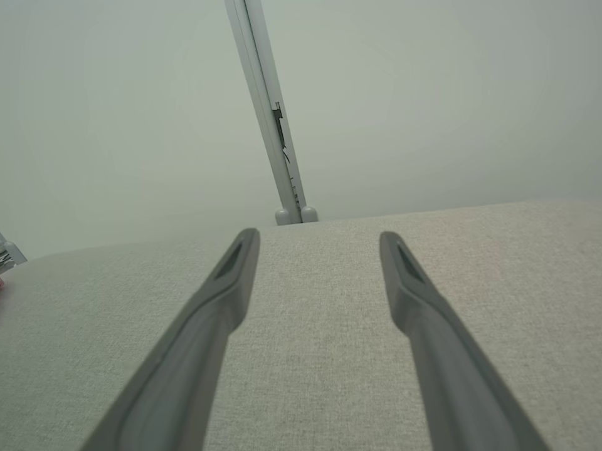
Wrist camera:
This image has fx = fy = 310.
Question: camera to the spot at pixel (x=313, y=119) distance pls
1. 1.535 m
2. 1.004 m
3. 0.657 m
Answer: 3.

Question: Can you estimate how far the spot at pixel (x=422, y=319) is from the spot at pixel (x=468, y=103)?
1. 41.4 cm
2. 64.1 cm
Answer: 2.

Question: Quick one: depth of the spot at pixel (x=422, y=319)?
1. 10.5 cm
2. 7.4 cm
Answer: 2.

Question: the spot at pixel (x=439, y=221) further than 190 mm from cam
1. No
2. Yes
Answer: 2.

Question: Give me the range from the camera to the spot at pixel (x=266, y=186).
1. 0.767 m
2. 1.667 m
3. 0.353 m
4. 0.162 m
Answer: 1.

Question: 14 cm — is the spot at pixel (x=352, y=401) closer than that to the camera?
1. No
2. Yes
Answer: 1.

